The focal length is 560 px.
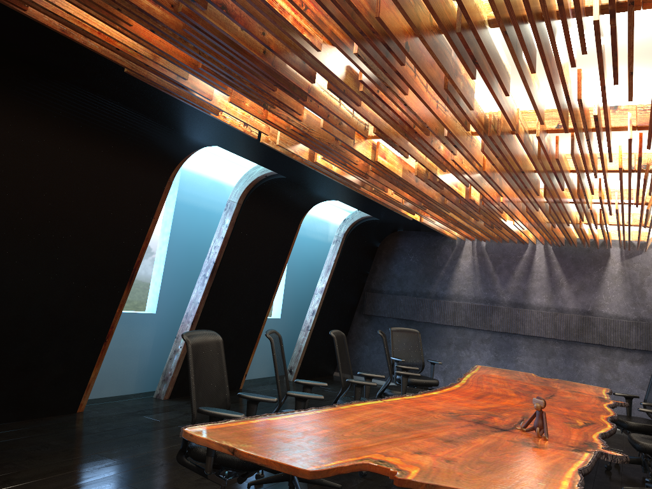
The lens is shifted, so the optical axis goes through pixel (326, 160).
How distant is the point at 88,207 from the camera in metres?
5.63

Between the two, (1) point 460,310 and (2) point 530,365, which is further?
(1) point 460,310

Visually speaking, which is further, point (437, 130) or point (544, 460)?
point (437, 130)

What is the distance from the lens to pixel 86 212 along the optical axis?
5.62 m

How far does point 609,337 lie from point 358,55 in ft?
28.0

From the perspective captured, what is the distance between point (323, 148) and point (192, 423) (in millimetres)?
2661

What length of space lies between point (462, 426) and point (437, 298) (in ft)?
24.2

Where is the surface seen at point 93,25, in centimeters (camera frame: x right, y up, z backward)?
(-136, 79, -326)

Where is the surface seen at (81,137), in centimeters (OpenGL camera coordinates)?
(-234, 23, -534)

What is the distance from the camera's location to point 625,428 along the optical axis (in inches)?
248

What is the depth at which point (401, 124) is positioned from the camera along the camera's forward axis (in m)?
4.38

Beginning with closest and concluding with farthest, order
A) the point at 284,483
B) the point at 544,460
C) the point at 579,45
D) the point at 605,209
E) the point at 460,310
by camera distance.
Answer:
the point at 544,460 < the point at 579,45 < the point at 284,483 < the point at 605,209 < the point at 460,310

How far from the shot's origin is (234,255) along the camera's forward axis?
7794 millimetres

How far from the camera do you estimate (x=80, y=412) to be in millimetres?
6202

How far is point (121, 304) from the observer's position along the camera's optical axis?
633cm

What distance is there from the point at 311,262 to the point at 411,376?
4096mm

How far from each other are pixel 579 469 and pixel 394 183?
3863 millimetres

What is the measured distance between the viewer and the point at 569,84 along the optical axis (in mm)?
3476

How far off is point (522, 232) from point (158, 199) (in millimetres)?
5787

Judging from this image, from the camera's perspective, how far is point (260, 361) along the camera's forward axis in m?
10.1

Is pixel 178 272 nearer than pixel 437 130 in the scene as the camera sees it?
No

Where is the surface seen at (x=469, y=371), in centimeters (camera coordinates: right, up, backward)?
(188, -277, -733)

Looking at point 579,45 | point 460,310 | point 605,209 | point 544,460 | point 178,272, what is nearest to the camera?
point 544,460
